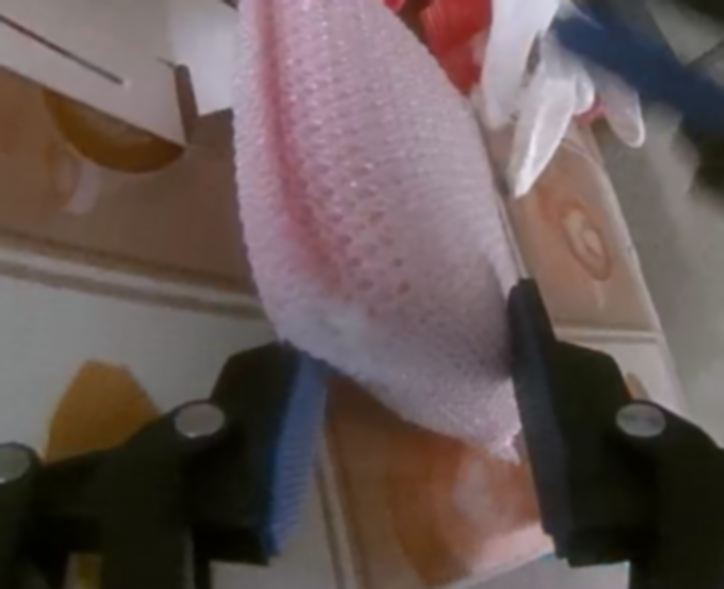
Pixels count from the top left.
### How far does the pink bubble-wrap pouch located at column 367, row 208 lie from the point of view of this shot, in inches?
3.6 inches.

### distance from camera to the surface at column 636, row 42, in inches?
5.8 inches.

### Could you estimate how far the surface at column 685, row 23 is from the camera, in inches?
4.2 inches.

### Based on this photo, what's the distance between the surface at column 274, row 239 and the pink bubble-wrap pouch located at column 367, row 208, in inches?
0.5 inches.

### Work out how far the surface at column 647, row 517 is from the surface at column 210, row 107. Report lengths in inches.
4.9 inches.

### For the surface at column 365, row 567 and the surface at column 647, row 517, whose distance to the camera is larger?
The surface at column 365, row 567.

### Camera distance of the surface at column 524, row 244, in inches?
8.9 inches.

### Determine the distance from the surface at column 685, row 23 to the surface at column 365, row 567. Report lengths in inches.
5.0 inches.

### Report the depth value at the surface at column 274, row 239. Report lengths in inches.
3.5 inches.

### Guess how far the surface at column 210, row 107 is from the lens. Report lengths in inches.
5.7 inches.

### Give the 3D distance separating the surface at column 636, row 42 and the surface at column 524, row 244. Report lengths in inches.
3.6 inches.

